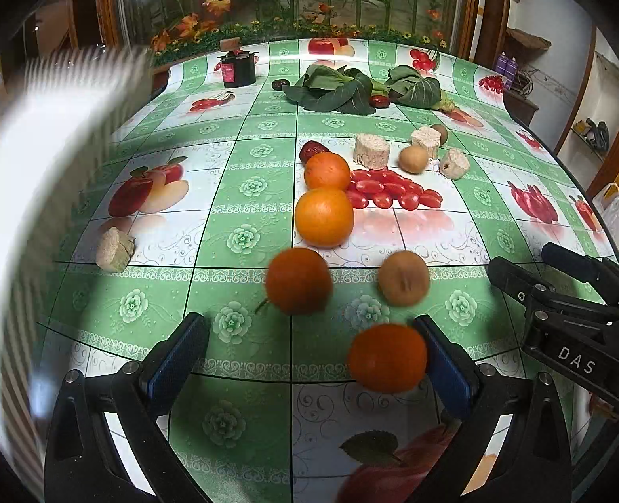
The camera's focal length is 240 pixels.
i need the depth for the spot at (414, 186)
Answer in a sentence. -> It's 0.174 m away.
What's the camera depth reading for the green flowery tabletop at (241, 183)? Tell me briefly. -> Somewhere near 0.174 m.
So how far away from us is the round orange fruit at (387, 357) in this picture? Answer in a sentence. -> The camera is 0.080 m from the round orange fruit at (387, 357).
what is distance of the spot at (266, 321) to the camera
Answer in a sentence. -> That's 0.115 m.
Of the spot at (351, 450) and the spot at (115, 266), which one is farther from the camera? Answer in a sentence. -> That's the spot at (115, 266).
Please tell me the depth of the spot at (160, 349) as seen from the camera. Answer in a sentence. -> I'd estimate 0.075 m.
Find the distance between the spot at (228, 164) and the camera. Tell me briefly. -> 0.189 m from the camera.
